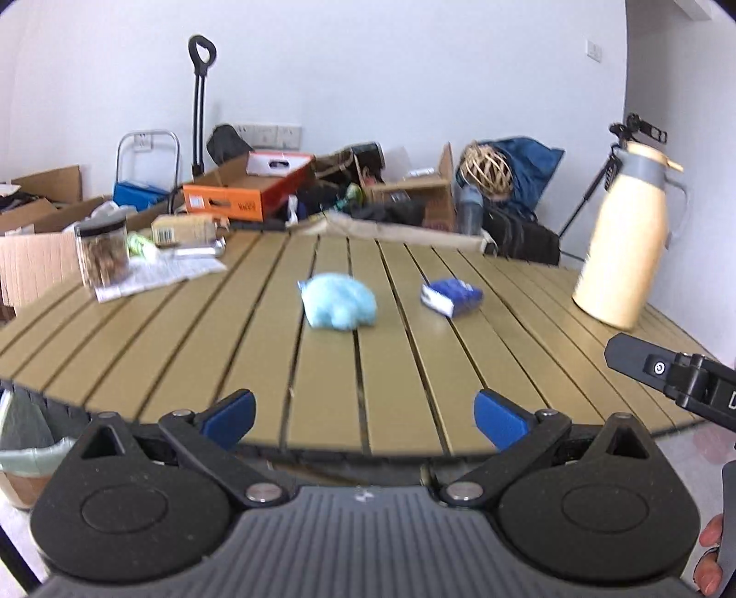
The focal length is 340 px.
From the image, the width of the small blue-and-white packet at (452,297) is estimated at 7.8 centimetres.
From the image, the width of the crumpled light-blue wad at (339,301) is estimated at 8.3 centimetres.
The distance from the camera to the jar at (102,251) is 37.4 centimetres.
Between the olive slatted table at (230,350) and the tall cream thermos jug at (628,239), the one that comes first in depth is the olive slatted table.
